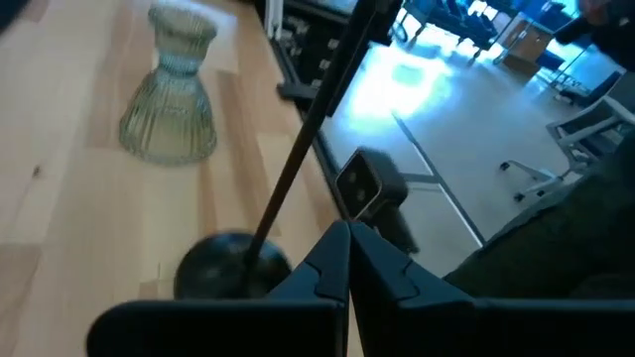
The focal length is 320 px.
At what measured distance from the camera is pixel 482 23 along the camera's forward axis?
16.084ft

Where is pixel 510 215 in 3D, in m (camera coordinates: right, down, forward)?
(1.296, 0.231, 2.170)

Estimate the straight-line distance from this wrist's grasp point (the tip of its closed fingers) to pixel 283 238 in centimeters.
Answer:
12.6

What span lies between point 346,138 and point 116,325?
6.889 ft

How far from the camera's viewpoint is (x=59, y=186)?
0.19m

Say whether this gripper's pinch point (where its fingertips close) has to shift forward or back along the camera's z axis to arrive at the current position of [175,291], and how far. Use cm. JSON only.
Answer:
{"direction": "forward", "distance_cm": 6.3}

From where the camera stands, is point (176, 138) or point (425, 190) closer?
point (176, 138)

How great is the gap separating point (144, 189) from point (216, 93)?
14.5 cm

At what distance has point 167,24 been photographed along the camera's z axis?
0.18 m

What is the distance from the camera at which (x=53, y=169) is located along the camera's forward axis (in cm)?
19.7

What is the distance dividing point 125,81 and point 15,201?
144mm

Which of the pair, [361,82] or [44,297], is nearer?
[44,297]

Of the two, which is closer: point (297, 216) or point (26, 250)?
point (26, 250)

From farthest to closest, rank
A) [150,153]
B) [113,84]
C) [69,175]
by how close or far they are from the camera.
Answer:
[113,84], [150,153], [69,175]

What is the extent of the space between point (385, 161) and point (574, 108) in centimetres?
571.9

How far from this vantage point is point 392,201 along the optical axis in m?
0.23

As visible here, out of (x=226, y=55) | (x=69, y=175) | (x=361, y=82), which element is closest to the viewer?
(x=69, y=175)

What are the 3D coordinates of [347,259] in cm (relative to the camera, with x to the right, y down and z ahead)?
(0.7, 1.9, 7.7)

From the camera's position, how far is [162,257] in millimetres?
186

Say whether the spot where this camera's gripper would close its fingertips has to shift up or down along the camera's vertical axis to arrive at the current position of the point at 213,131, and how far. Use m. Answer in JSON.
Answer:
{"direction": "up", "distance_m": 0.060}

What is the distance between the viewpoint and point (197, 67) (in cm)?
21.6

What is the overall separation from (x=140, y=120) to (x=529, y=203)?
2747 millimetres

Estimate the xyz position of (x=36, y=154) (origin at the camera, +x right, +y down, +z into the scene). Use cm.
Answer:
(-17.9, -1.7, 20.0)

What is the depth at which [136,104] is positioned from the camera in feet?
0.76

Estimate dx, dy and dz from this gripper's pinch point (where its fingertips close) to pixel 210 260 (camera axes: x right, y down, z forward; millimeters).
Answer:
(-71, 25, 69)

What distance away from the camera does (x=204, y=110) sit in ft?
0.79

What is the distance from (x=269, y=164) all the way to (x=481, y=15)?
583.6cm
